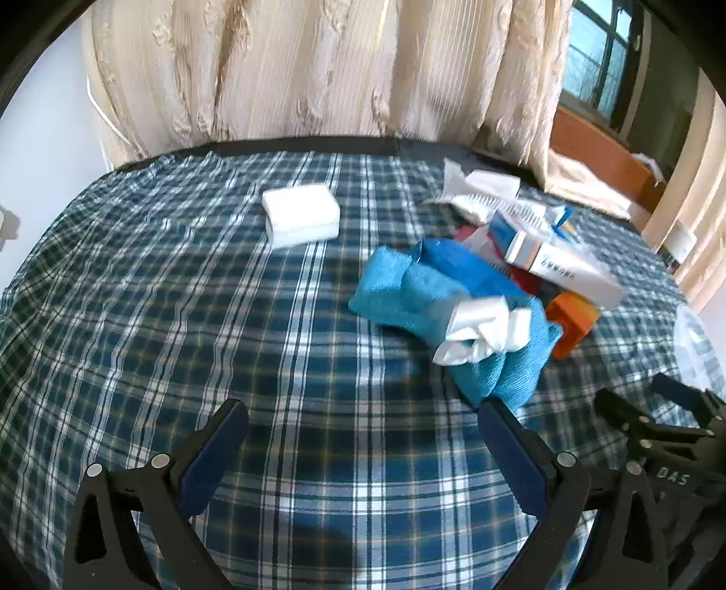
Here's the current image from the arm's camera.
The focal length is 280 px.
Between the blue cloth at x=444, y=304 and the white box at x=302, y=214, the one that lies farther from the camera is the white box.
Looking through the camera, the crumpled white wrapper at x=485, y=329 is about 9 cm away.
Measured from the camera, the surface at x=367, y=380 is 14 cm away.
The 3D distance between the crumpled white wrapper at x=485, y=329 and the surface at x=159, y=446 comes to 15 cm.
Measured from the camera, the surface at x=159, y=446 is 10 cm away.
